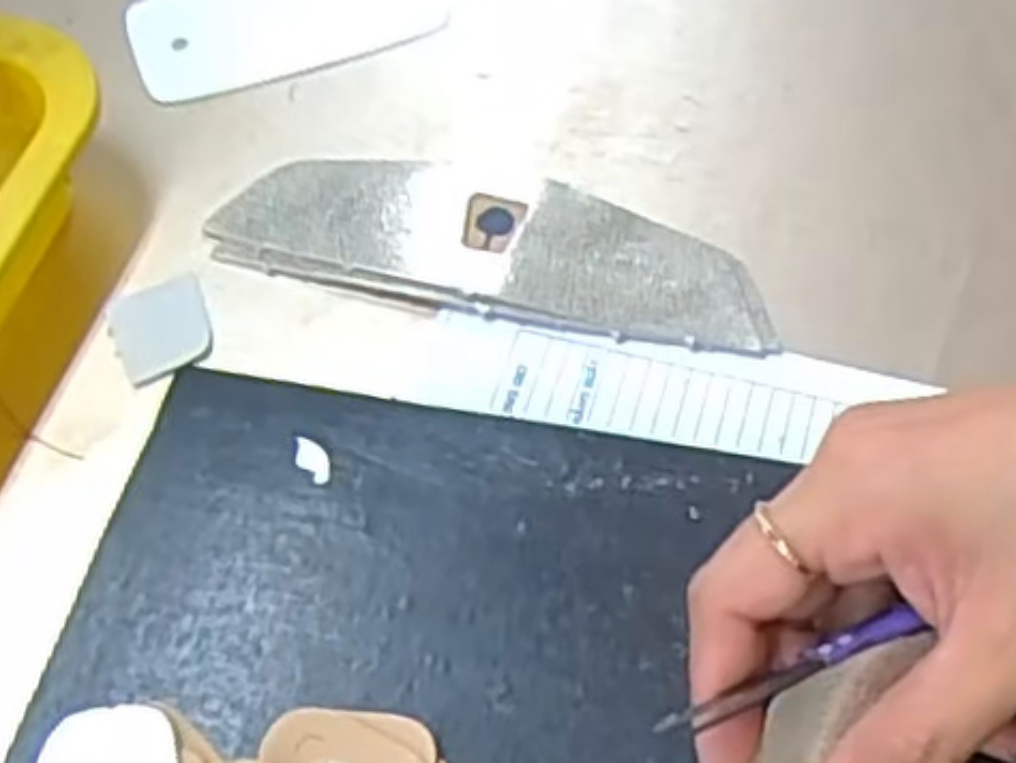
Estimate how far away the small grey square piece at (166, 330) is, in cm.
39.0
